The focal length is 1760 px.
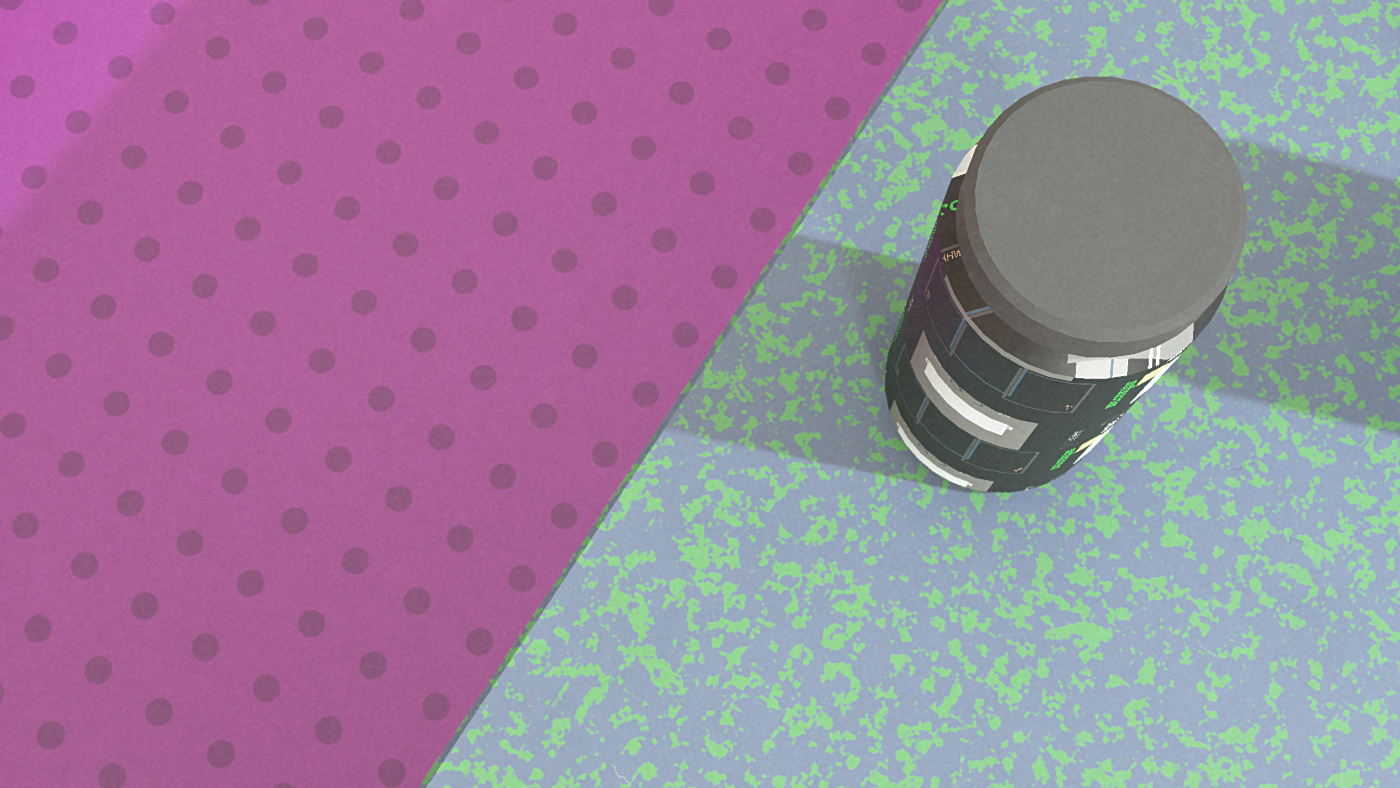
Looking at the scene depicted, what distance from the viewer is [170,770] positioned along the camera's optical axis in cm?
105.1

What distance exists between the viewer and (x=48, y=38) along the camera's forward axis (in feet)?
3.849

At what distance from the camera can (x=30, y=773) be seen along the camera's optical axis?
1.051 m

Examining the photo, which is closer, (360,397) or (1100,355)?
(1100,355)

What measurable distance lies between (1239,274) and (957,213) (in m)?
0.168

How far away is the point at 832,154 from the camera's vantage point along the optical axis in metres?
1.150

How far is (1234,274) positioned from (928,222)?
87 mm

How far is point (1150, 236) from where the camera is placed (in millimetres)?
347

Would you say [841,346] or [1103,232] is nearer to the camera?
[1103,232]

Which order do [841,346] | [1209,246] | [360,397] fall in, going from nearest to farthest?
[1209,246] < [841,346] < [360,397]

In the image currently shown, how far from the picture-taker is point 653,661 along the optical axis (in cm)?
46.8

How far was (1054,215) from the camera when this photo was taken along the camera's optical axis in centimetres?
34.8

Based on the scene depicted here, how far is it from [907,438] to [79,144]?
844mm

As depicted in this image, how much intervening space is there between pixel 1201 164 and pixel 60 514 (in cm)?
90.0

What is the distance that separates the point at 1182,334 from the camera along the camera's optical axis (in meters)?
0.360

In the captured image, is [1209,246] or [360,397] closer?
[1209,246]

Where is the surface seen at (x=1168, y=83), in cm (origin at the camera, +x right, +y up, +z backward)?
(13.6, 9.0, -51.0)

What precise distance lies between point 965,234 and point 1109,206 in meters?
0.029

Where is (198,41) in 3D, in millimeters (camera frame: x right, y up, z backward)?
(-335, 235, -1172)

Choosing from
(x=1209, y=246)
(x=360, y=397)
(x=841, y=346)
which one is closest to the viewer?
(x=1209, y=246)

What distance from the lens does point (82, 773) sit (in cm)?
105.1

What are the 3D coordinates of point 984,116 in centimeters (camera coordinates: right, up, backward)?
(8.2, 8.0, -50.7)
